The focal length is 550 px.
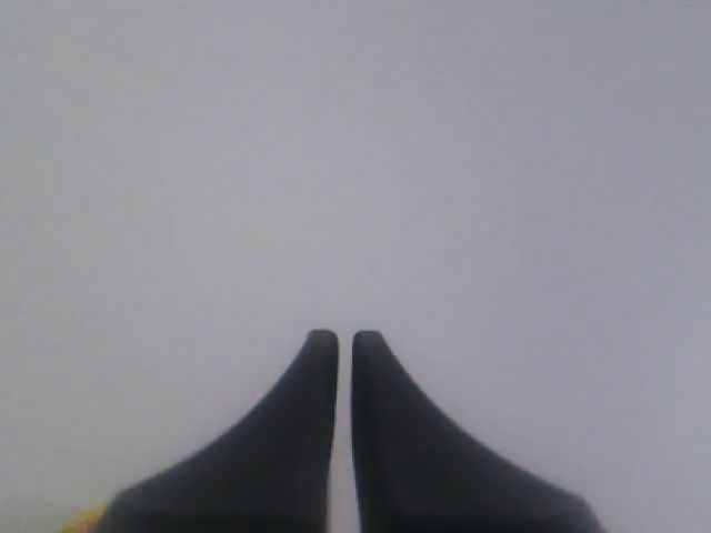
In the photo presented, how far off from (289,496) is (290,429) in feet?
0.071

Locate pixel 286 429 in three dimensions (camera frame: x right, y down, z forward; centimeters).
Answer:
(-0.9, 2.6, 7.6)

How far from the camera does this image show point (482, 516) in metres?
0.051

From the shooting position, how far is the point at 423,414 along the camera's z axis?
81mm

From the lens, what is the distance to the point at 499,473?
6.3 cm

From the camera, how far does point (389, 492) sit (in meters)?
0.057

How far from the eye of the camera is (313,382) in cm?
9.4

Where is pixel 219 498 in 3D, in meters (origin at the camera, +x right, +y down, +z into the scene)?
(-0.013, 0.026, 0.055)

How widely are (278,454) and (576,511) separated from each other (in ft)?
0.114

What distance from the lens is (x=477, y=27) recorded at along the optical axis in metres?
0.365

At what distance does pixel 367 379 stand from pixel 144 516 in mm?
49

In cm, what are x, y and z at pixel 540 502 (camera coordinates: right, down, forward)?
(1.9, 2.6, 5.5)

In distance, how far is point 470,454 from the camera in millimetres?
69

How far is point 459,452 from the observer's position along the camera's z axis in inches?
2.72

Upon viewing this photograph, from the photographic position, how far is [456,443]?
0.237 ft
